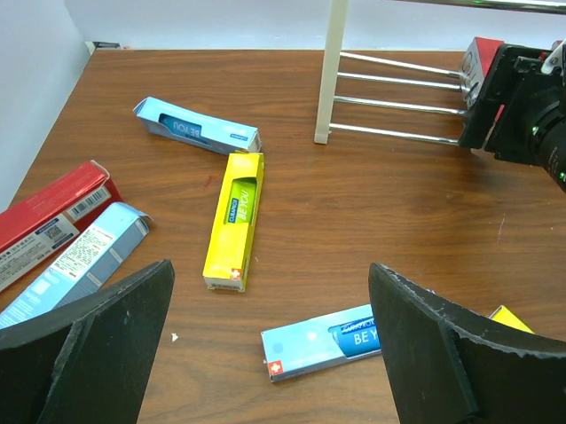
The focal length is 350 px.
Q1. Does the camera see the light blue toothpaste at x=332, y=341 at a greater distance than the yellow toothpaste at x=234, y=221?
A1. No.

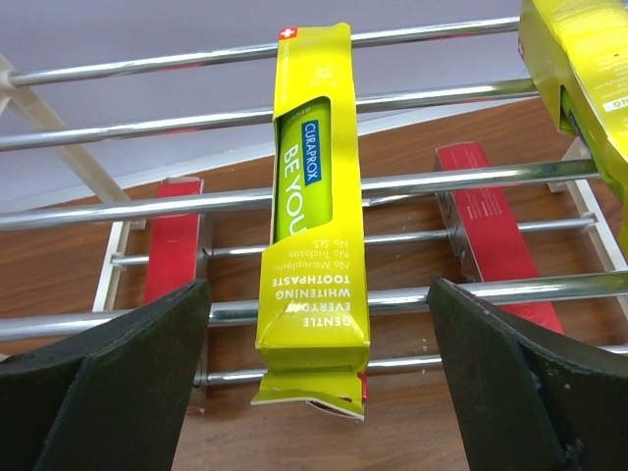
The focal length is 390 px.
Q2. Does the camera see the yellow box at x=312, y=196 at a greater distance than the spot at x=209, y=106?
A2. No.

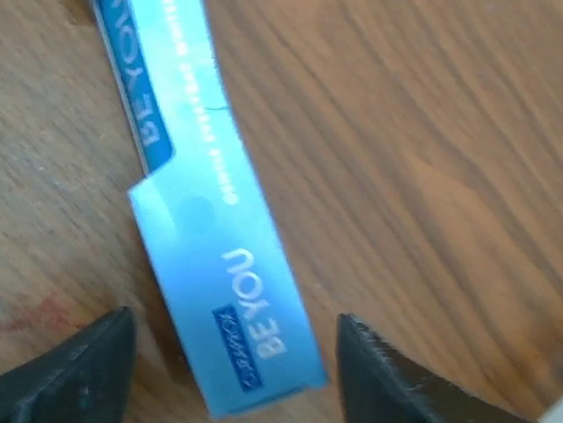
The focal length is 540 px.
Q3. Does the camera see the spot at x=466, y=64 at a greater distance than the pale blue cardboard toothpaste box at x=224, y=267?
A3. Yes.

